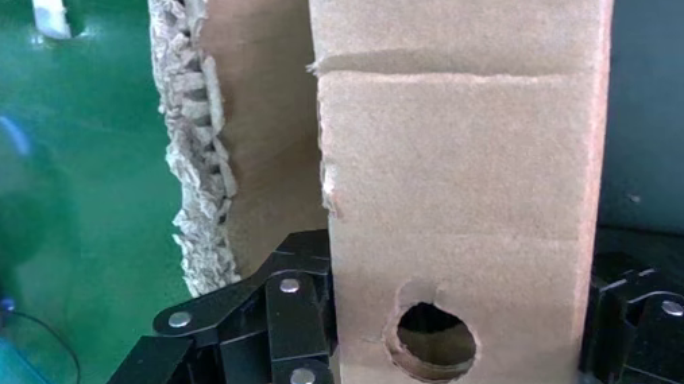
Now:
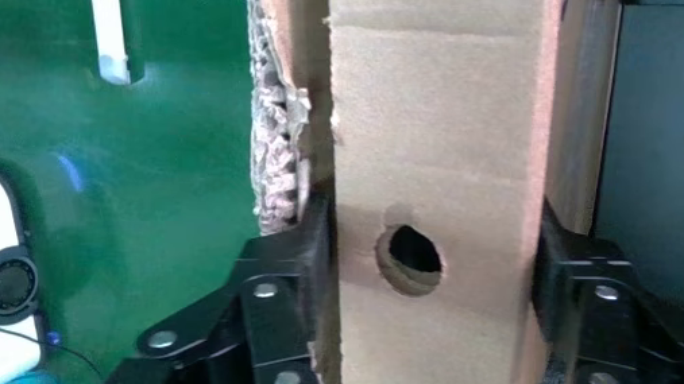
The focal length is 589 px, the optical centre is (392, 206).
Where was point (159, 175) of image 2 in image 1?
[107, 133]
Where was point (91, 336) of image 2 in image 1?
[47, 302]
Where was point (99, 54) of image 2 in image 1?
[34, 7]
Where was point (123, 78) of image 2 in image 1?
[62, 32]
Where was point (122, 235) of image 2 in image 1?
[71, 196]
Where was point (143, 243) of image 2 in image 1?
[95, 204]
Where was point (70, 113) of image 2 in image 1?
[8, 71]
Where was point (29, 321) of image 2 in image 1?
out of view
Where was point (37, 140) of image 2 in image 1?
out of view
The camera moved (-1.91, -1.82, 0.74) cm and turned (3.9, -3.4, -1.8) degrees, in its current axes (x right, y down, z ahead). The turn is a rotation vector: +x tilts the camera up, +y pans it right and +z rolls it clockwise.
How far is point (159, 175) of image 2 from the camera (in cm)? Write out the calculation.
Same point in image 1: (107, 133)
Lens distortion: small
With the camera's turn undone = (107, 133) rotated by (-3.9, 3.4, 1.8) degrees = (152, 167)
Parallax in y = 167 - 175 = -8 px, too small to triangulate
Estimated depth ≈ 123.3 cm
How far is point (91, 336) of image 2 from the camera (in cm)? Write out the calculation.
Same point in image 1: (47, 302)
Lens distortion: small
With the camera's turn undone = (47, 302) rotated by (-3.9, 3.4, 1.8) degrees = (85, 330)
Parallax in x = 85 - 91 = -6 px, too small to triangulate
Estimated depth ≈ 155.3 cm
